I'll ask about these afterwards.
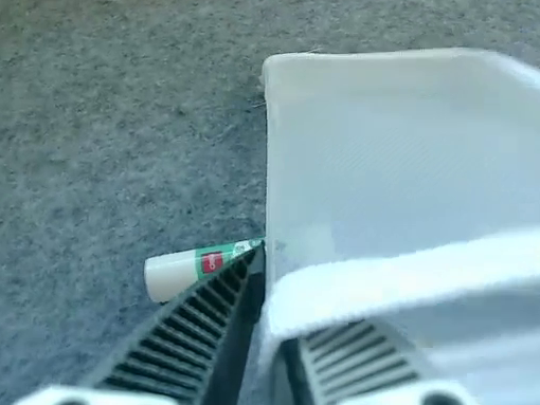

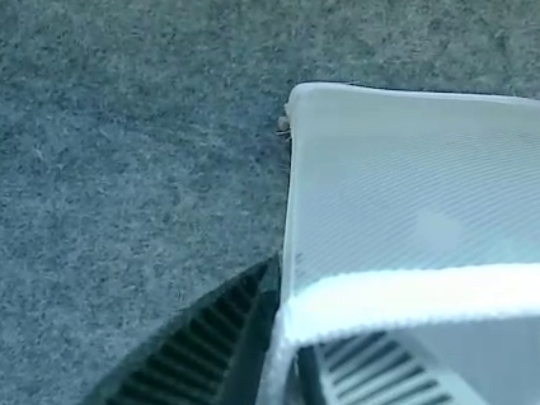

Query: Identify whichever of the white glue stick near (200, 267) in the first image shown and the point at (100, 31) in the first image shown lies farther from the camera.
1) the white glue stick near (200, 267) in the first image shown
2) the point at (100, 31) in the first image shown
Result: 2)
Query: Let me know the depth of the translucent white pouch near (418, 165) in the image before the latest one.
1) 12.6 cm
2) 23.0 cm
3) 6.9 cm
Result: 2)
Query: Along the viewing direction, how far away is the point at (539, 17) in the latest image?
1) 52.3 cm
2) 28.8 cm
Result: 2)
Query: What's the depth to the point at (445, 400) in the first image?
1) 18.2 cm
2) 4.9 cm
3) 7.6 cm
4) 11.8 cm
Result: 3)
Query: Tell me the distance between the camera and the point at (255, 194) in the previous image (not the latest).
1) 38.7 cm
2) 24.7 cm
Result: 2)
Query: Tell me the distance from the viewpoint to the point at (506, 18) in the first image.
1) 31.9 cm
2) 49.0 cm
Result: 1)
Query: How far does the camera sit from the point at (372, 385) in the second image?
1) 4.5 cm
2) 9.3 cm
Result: 2)
